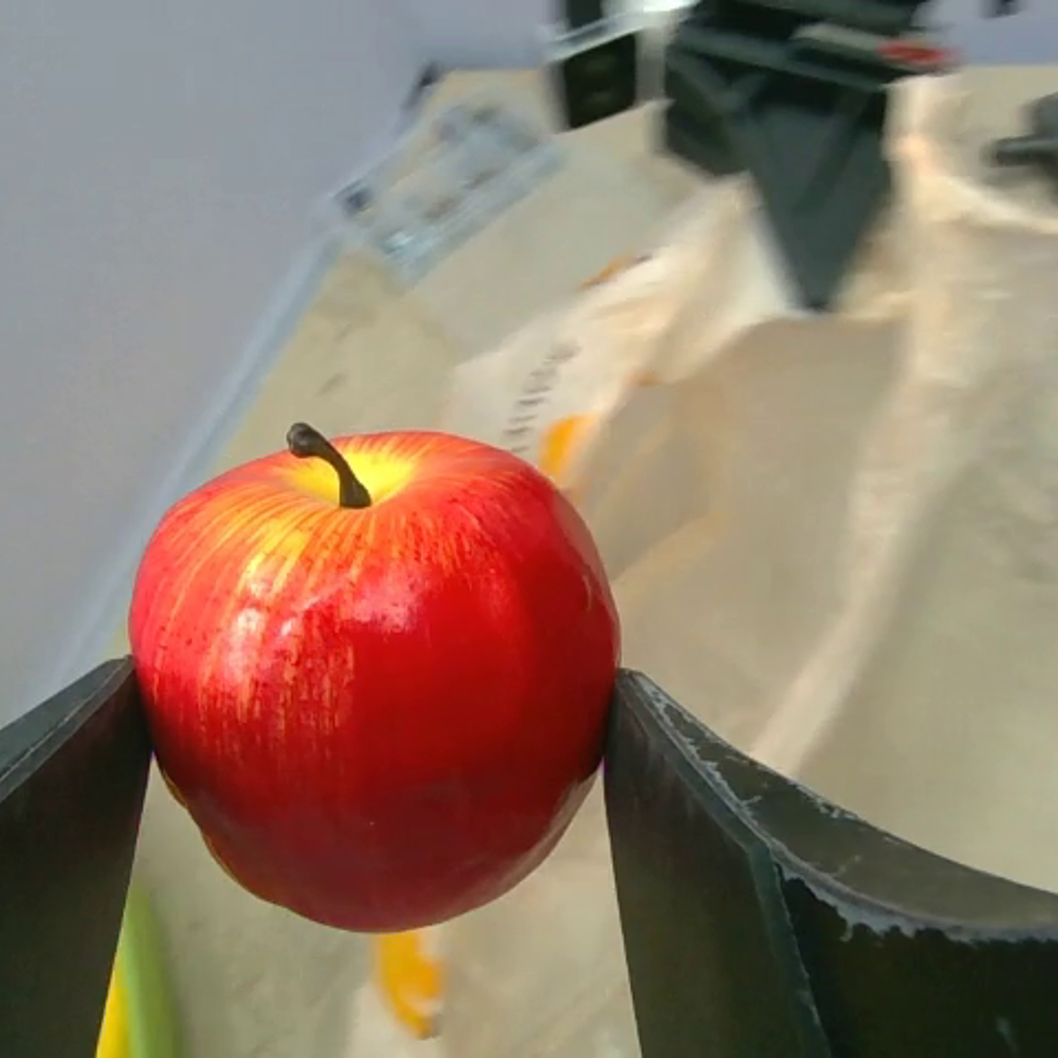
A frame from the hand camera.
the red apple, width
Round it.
Around 6cm, I'd say.
